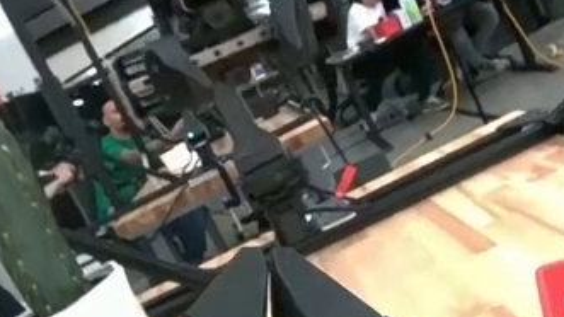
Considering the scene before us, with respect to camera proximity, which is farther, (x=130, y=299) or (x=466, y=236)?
(x=466, y=236)

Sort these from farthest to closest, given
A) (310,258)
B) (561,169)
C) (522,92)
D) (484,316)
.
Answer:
1. (522,92)
2. (310,258)
3. (561,169)
4. (484,316)

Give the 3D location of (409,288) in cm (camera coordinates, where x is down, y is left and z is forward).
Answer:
(12.9, -12.4, 55.7)

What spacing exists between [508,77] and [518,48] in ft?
0.859

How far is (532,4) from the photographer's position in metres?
4.724

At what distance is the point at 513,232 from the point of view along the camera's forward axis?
0.570 metres

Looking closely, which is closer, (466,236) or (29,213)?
(29,213)

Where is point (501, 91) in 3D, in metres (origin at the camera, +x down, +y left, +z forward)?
(-0.493, -1.612, 4.314)

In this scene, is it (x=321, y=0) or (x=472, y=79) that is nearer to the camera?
(x=321, y=0)

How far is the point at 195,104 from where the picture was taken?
423 millimetres

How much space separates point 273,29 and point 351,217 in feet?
1.257

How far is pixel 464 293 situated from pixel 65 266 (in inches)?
15.18

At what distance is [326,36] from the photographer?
1.570 ft

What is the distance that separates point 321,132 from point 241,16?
1.342 meters

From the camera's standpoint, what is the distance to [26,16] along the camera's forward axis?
2232 millimetres

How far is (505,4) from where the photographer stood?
4610 millimetres

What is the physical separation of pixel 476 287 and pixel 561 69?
13.728 ft

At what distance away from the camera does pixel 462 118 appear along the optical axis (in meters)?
3.977

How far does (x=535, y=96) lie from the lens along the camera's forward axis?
383.0 cm

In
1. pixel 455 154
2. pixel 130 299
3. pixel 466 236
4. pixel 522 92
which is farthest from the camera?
pixel 522 92

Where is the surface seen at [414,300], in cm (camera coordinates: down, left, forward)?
(13.4, -12.3, 53.1)

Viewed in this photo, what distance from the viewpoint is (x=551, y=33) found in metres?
5.006

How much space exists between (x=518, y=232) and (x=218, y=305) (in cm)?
54.4
